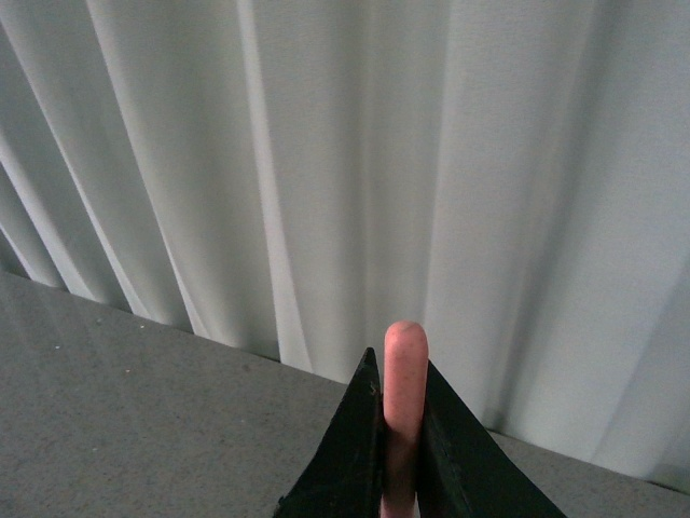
By my estimate, the point at 136,449 is 49.5 centimeters from the camera.
Of the two, the point at 550,323 and the point at 674,286, the one nearest the camera is the point at 674,286.
The depth at the point at 137,420 is 52.8 centimeters.
From the lens, the point at 168,273 is about 61.8 centimeters away.
Measured from the camera, the point at 624,188 is 30.5 centimeters away.
